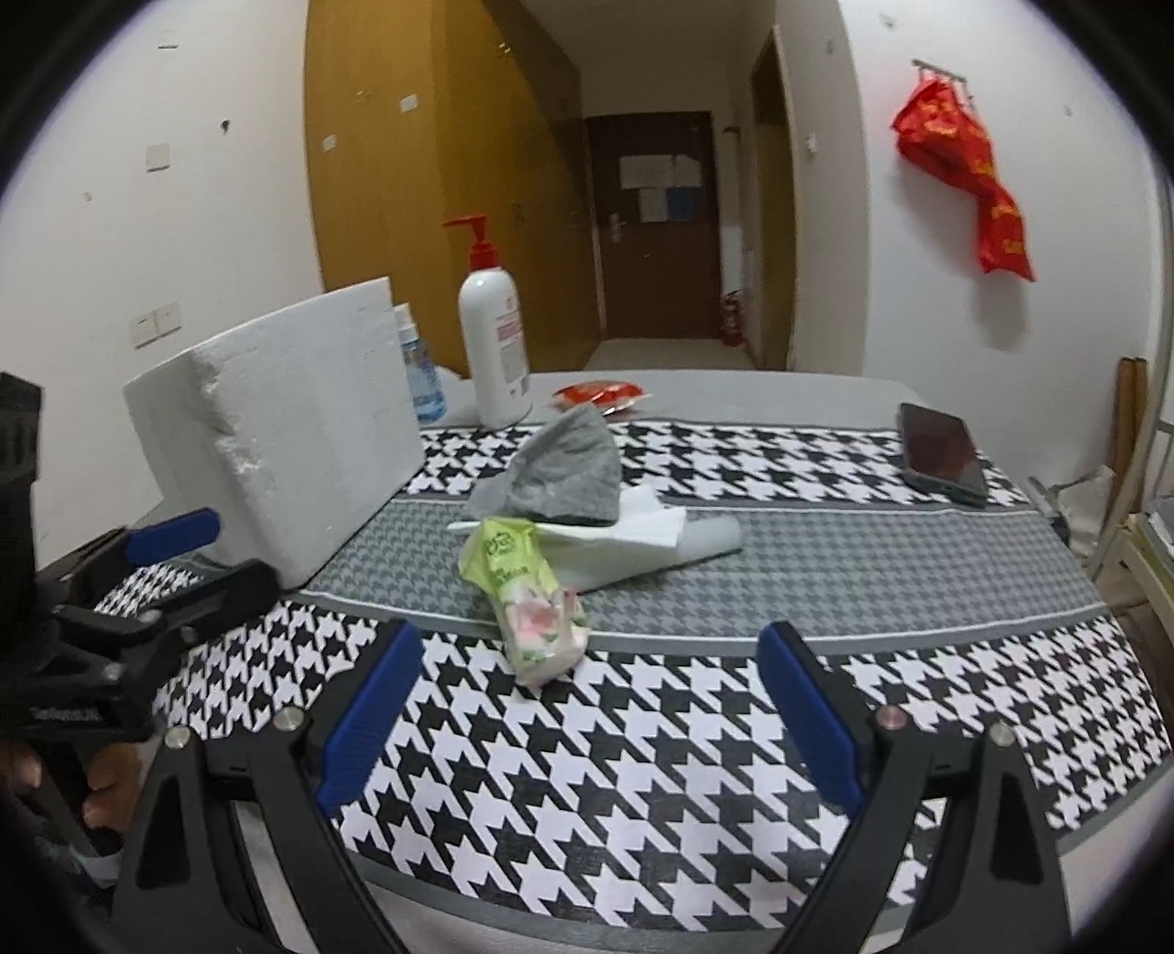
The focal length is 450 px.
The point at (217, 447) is 4.1 inches above the table.
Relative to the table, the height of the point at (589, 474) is 1.5 inches.
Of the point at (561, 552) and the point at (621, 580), the point at (621, 580) is lower.
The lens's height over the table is 6.3 inches.
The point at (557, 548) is 1.0 inches above the table.
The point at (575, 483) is 1.4 inches above the table.
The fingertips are 2.3 inches off the table.
